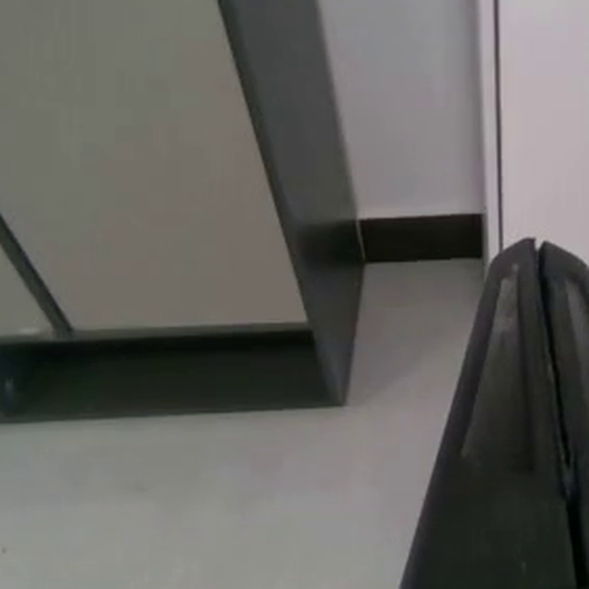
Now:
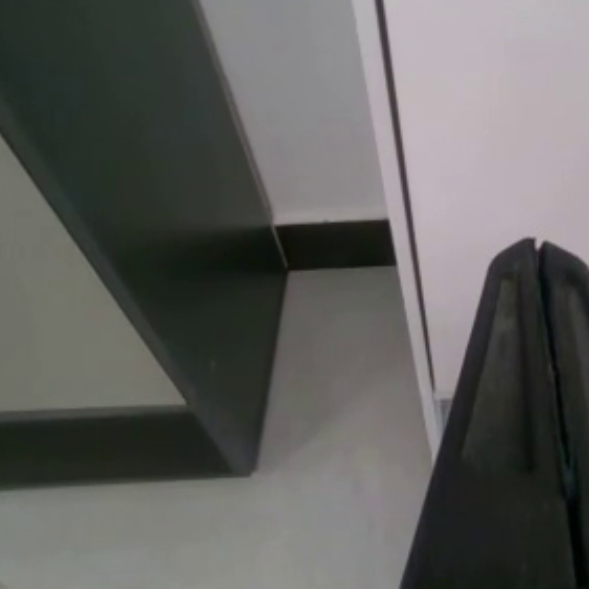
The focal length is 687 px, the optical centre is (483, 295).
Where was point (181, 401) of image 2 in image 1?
[303, 322]
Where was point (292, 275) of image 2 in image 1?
[368, 267]
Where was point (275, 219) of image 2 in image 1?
[360, 213]
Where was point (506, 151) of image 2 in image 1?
[568, 92]
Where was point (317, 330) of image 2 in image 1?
[392, 305]
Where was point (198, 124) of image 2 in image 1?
[320, 120]
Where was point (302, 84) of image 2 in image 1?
[393, 100]
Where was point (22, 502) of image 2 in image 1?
[154, 428]
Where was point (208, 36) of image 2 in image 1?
[327, 61]
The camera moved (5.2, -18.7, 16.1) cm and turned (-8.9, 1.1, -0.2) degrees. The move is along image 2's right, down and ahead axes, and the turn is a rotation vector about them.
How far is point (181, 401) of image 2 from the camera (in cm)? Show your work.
In image 1: (303, 322)
Lens distortion: small
Without the rotation = (303, 322) rotated by (8.9, -1.1, 0.2) degrees = (288, 214)
Disparity in y = 214 - 401 = -187 px
Pixels from centre = 214 - 295 = -81 px
Depth = (focal length * move down - pixels from centre * move ahead) / disparity = (687 * (-18.7) - (-81) * 16.1) / (-187) = (-12846.9 - (-1304.1)) / (-187) = -11542.8 / (-187) = 61.7 cm
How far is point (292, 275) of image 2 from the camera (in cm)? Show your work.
In image 1: (368, 267)
Lens distortion: small
Without the rotation = (368, 267) rotated by (8.9, -1.1, 0.2) degrees = (352, 158)
Disparity in y = 158 - 275 = -117 px
Pixels from centre = 158 - 295 = -137 px
Depth = (focal length * move down - pixels from centre * move ahead) / disparity = (687 * (-18.7) - (-137) * 16.1) / (-117) = (-12846.9 - (-2205.7)) / (-117) = -10641.2 / (-117) = 91.0 cm
